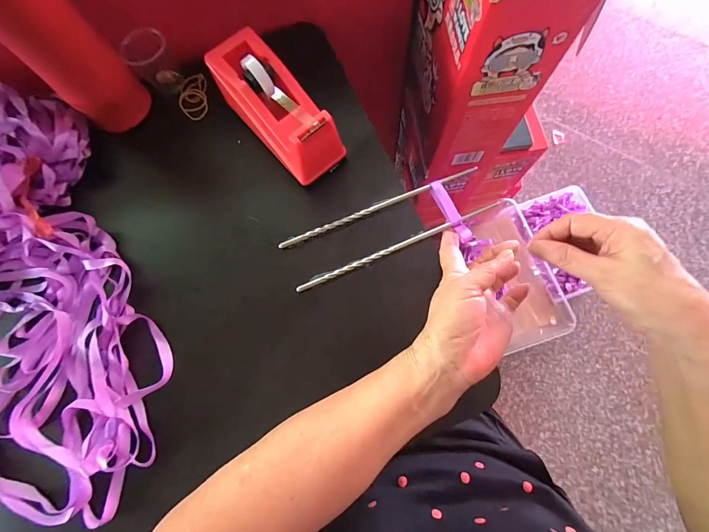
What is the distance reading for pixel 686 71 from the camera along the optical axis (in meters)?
1.362

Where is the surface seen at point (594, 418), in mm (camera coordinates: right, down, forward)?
(716, 455, 980)

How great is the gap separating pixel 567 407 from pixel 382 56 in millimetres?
1080

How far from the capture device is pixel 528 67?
345mm

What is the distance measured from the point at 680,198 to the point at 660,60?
2.220 feet

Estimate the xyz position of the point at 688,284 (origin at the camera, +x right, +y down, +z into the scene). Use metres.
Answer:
(0.228, 0.013, 0.224)

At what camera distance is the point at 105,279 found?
33.9 centimetres

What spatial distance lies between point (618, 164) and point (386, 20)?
1172 mm

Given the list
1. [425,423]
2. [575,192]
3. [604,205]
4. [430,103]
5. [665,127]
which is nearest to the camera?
[425,423]

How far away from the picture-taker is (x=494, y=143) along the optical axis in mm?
477

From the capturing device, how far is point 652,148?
124.8 cm

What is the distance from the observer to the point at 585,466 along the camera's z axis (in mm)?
952

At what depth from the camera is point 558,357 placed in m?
1.025

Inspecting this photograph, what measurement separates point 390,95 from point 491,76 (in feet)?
0.805

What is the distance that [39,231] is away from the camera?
32.8 centimetres

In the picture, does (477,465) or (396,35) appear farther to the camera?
(396,35)

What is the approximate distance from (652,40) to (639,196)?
2.700ft

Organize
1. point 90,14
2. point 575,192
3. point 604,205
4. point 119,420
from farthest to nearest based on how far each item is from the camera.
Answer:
point 604,205, point 575,192, point 90,14, point 119,420

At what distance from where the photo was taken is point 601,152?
122.4 cm

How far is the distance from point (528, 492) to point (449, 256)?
0.255 meters

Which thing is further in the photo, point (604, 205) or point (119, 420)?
point (604, 205)

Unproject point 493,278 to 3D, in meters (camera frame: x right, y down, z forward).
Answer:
(0.113, 0.010, 0.267)

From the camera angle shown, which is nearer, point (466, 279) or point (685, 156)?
point (466, 279)
